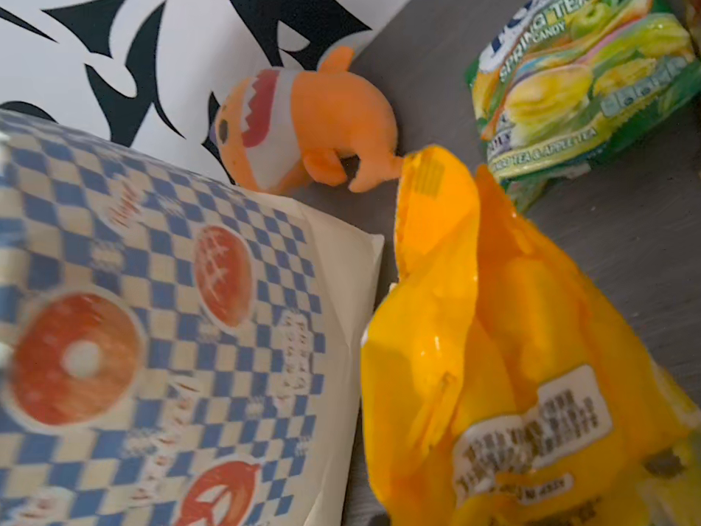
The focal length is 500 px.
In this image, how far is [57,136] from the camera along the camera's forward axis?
240mm

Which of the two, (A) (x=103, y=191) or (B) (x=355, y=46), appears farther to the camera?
(B) (x=355, y=46)

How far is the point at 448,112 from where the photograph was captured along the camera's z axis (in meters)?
0.39

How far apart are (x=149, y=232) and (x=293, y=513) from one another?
6.96 inches

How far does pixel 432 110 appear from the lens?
40.8 centimetres

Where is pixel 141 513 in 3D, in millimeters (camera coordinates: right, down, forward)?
(-91, 106, 241)

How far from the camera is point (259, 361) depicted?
28.4 centimetres

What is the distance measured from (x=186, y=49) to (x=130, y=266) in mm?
392

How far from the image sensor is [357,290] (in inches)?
14.12

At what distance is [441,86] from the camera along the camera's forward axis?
1.329 feet

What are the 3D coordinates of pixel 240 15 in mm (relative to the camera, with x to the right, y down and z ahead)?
(-101, -225, 528)

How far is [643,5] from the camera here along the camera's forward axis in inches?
9.60

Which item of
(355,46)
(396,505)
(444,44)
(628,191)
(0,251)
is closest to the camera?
(396,505)

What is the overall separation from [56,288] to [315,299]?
143mm

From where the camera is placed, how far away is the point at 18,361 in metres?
0.21

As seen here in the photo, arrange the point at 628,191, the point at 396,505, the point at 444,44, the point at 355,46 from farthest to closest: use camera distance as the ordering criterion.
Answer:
1. the point at 355,46
2. the point at 444,44
3. the point at 628,191
4. the point at 396,505

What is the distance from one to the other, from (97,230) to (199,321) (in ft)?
0.19

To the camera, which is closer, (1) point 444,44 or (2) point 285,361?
(2) point 285,361

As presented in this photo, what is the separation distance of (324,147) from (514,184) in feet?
0.69

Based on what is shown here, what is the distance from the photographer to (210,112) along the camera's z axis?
0.64 meters

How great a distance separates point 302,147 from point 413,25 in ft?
0.48

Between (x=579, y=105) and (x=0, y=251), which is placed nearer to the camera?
(x=0, y=251)

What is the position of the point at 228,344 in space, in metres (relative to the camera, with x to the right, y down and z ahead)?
(-0.060, 0.040, 0.270)
